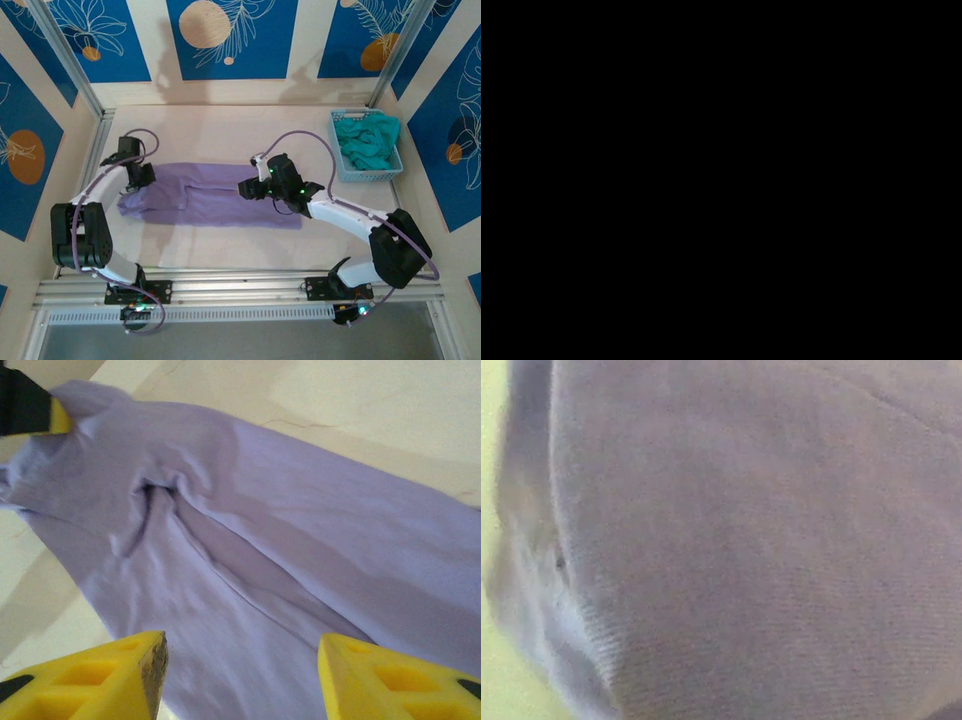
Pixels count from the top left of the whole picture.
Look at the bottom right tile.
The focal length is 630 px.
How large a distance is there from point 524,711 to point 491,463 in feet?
0.202

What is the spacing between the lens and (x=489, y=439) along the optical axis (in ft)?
0.517

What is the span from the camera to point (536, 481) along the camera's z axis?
152mm

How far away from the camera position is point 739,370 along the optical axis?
0.145 meters

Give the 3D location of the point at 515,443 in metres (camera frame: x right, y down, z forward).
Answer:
(-0.049, -0.023, 0.155)

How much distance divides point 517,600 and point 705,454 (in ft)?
0.199

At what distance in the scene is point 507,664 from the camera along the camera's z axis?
15.8cm

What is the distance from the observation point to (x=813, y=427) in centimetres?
14.4

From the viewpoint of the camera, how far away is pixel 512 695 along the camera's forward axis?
158 millimetres

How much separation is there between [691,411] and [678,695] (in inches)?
3.13

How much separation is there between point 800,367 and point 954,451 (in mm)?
43

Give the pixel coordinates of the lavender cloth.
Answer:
(821, 565)

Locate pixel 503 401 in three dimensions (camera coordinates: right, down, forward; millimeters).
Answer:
(-52, -33, 157)

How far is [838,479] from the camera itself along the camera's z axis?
14.1cm

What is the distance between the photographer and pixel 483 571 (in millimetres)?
158
